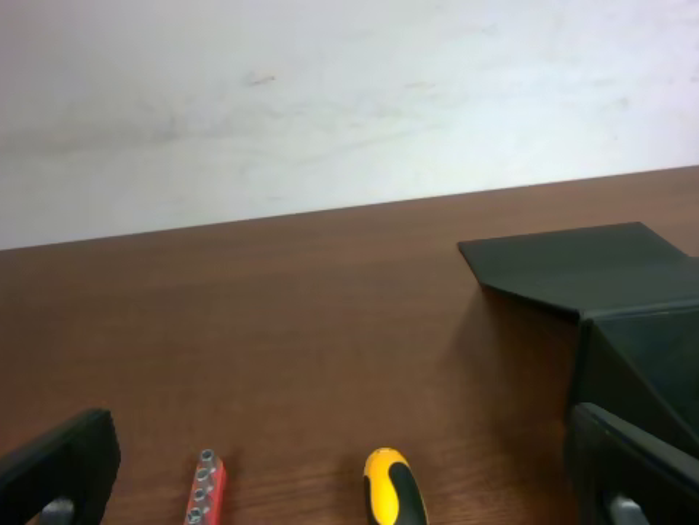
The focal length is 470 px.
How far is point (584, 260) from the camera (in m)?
0.469
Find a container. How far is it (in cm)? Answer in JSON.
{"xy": [692, 336], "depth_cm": 27.4}
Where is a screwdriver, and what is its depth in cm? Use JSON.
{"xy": [395, 489], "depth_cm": 23.9}
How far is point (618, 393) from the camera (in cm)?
25.0
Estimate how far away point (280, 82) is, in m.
0.558
